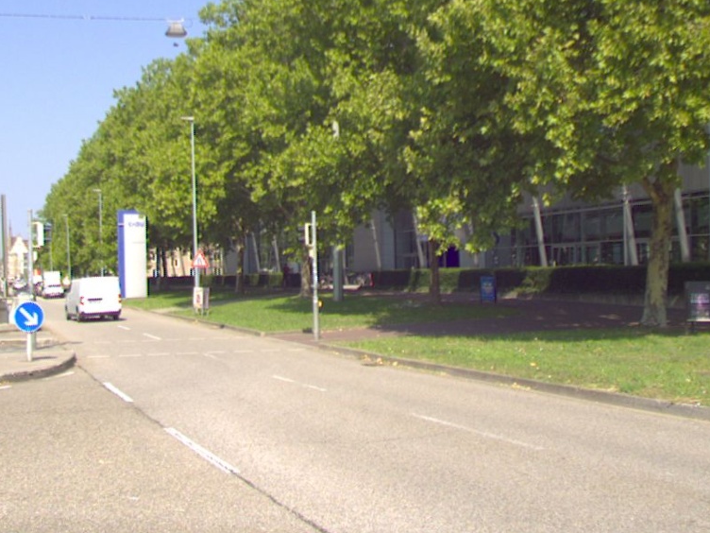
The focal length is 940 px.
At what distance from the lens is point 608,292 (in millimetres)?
37173

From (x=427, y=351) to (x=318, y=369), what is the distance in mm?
2997

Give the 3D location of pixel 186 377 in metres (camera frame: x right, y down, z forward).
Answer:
(-3.26, 2.08, 17.93)

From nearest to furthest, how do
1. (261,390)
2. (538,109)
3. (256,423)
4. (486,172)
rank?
(256,423) → (261,390) → (538,109) → (486,172)

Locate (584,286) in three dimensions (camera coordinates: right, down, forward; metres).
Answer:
(9.20, 0.79, 38.47)

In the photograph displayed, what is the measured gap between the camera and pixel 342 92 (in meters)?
30.1

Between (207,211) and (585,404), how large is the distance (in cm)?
3283

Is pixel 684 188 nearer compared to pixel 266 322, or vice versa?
pixel 684 188

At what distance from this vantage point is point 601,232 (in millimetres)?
58631

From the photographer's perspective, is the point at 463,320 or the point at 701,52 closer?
the point at 701,52

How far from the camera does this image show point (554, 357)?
18.5m

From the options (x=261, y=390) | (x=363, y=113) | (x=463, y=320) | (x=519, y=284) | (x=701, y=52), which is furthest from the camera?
(x=519, y=284)

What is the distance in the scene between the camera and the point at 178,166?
45.2 meters

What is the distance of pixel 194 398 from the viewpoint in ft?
47.3

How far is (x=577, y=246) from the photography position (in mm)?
60730

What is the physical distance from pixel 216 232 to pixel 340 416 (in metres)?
37.8

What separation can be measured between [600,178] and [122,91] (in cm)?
5350

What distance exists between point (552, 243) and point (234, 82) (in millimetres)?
27811

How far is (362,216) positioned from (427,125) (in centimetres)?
1400

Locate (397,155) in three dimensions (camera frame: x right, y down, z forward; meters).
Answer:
(1.08, -2.78, 24.43)

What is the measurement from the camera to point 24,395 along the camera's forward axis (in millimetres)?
14892

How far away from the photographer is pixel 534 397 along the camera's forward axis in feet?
46.8
